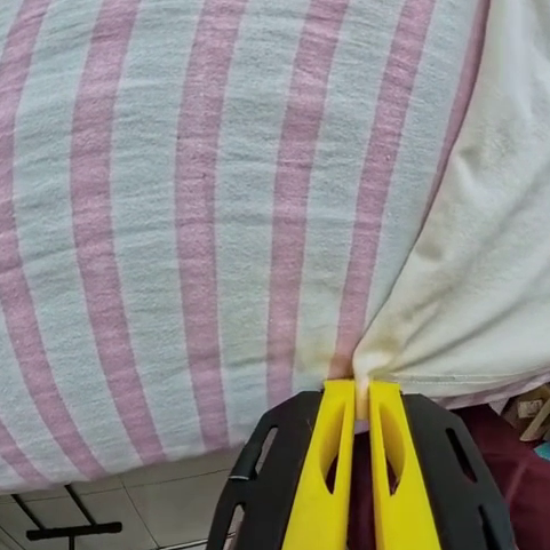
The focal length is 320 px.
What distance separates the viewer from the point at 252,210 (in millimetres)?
133

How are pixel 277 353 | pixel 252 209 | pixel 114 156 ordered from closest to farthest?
1. pixel 114 156
2. pixel 252 209
3. pixel 277 353

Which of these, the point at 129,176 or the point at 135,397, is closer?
the point at 129,176

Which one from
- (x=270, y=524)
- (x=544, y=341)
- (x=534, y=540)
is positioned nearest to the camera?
(x=270, y=524)

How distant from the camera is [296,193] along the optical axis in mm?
136

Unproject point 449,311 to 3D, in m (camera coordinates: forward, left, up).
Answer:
(0.167, -0.100, -0.017)

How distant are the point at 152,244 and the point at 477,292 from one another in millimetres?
171

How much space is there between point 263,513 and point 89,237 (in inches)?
4.39

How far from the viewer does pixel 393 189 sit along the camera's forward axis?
0.479 ft

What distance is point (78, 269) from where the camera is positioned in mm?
118

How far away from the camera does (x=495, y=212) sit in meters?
0.146

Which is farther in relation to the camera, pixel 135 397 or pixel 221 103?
pixel 135 397

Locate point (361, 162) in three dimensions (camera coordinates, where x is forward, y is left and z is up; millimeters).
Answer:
(138, -35, 51)

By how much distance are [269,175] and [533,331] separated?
0.221m

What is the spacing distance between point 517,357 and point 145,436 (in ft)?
0.844

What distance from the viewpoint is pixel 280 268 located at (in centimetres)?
14.4

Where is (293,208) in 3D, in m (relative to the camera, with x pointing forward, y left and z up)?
(0.138, -0.007, 0.028)

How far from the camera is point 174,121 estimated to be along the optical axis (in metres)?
0.115

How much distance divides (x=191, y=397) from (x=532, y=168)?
22.0cm

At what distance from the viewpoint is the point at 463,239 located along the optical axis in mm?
147

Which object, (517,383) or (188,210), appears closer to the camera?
(188,210)

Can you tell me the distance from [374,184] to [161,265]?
0.096 m

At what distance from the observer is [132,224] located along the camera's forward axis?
120mm
